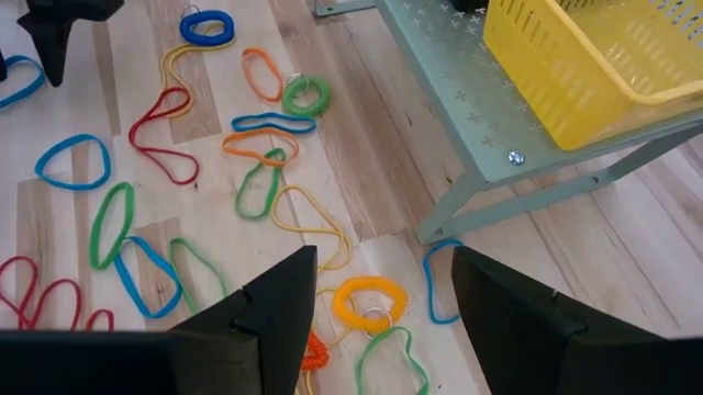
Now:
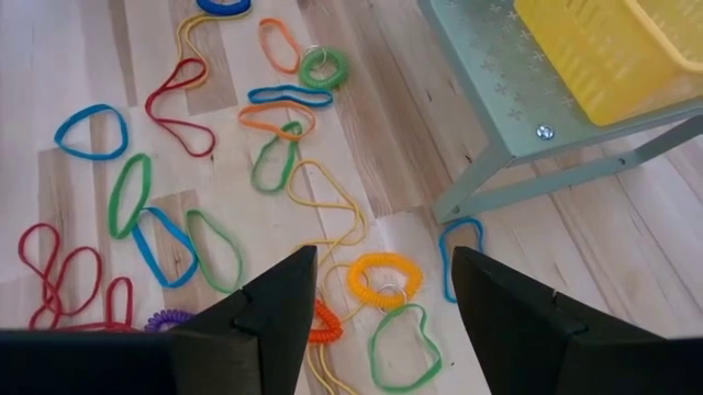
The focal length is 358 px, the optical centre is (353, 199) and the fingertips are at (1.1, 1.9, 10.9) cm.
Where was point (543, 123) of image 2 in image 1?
[514, 149]
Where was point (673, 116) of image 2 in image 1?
[634, 140]
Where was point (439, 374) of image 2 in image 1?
out of view
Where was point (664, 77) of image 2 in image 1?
[618, 107]
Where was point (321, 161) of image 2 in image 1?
[305, 187]
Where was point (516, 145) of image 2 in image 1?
[490, 171]
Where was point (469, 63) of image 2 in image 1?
[443, 93]
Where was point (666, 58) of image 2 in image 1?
[618, 91]
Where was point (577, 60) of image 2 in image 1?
[542, 90]
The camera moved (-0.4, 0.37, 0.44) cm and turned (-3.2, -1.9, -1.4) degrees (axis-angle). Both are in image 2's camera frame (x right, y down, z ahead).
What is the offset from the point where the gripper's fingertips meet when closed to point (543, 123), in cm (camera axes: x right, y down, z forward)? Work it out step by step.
Match in image 1: (514, 149)
Lens distortion: small, but there's too little parallax to triangulate reliably
Depth ≈ 18.2 cm
Right of the camera = (x - centre x) × depth / focal length = (543 - 353) × 18.2 / 358 = 9.7 cm
Down from the camera = (y - centre y) × depth / focal length = (123 - 199) × 18.2 / 358 = -3.9 cm
Offset = (right, down, depth) - fingertips = (9.7, -3.9, 18.2) - (1.1, 1.9, 10.9) = (8.6, -5.8, 7.3) cm
Between the fingers? no
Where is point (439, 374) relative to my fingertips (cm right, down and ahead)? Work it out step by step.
Match in image 1: out of view, so can't triangulate
Depth ≈ 26.2 cm
Right of the camera = (x - centre x) × depth / focal length = (439 - 353) × 26.2 / 358 = 6.3 cm
Down from the camera = (y - centre y) × depth / focal length = (374 - 199) × 26.2 / 358 = 12.8 cm
Offset = (right, down, depth) - fingertips = (6.3, 12.8, 26.2) - (1.1, 1.9, 10.9) = (5.2, 10.9, 15.3) cm
Between the fingers? no
